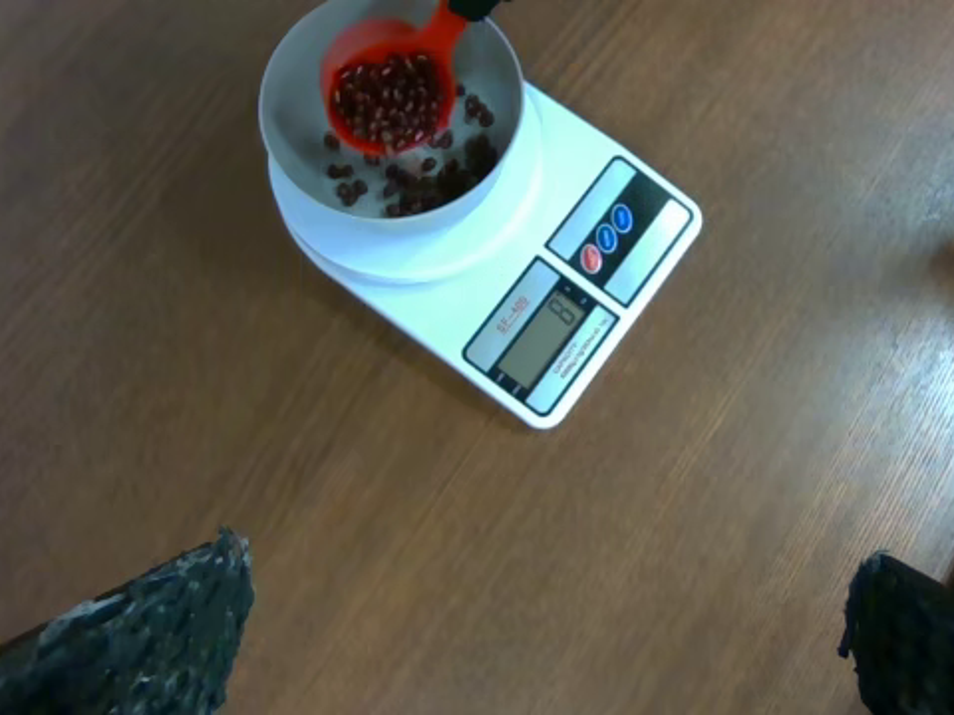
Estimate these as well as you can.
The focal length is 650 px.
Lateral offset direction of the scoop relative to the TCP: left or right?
left

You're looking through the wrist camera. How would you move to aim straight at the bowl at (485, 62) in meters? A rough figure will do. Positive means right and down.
(-0.04, -0.06)

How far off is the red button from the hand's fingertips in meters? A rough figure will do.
0.27

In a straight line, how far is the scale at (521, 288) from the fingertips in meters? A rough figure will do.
0.26

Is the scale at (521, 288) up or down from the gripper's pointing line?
down

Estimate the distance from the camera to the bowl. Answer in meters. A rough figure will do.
0.32

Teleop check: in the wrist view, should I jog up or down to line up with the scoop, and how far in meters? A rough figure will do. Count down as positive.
-0.07

